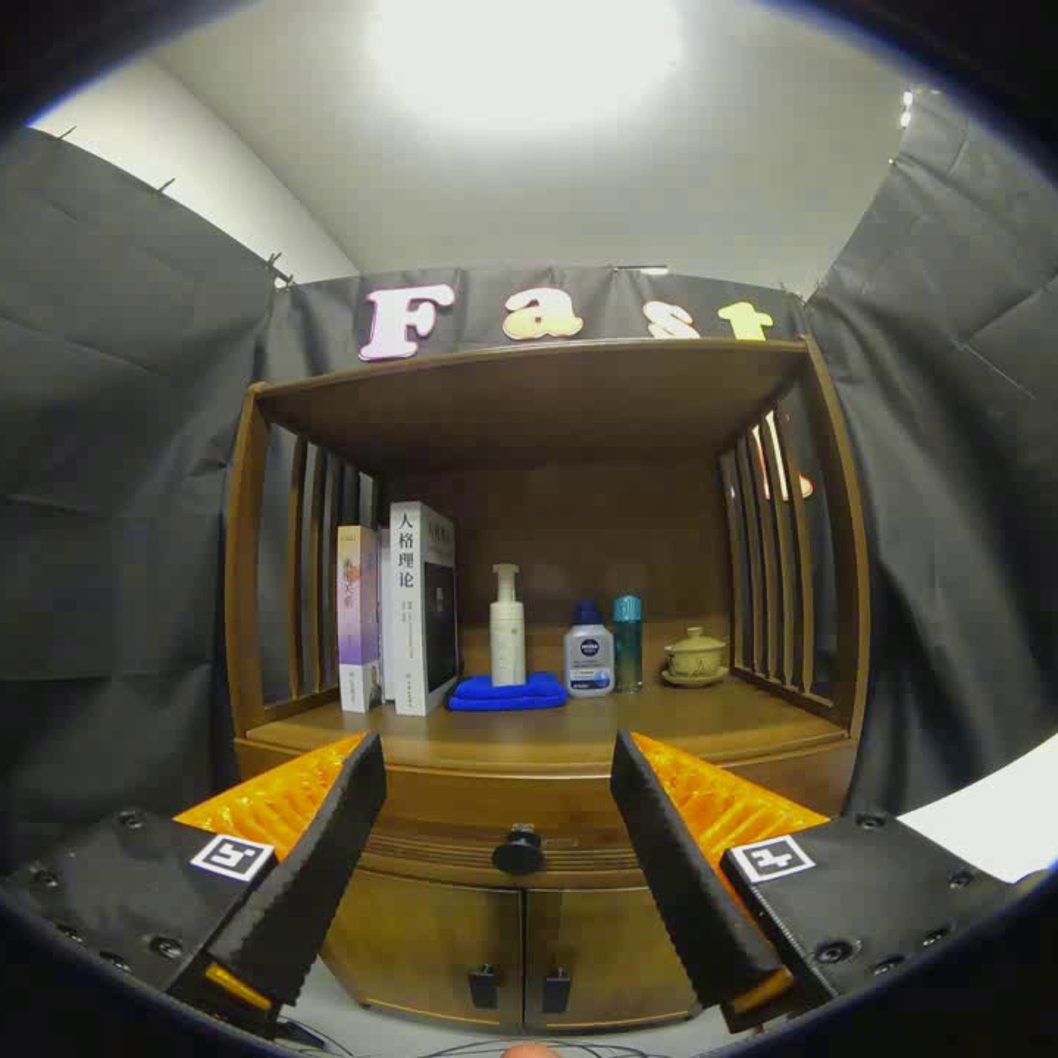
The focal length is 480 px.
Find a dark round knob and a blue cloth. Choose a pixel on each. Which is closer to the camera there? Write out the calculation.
Dark round knob: at (516, 854), depth ≈ 27.9 cm
Blue cloth: at (541, 692), depth ≈ 52.2 cm
Compare the depths: 27.9 < 52.2
Closer to the camera: dark round knob
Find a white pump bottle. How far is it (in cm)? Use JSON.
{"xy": [503, 614], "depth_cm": 59.1}
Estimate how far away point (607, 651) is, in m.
0.567
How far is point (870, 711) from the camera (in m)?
0.856
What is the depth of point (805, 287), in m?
1.620
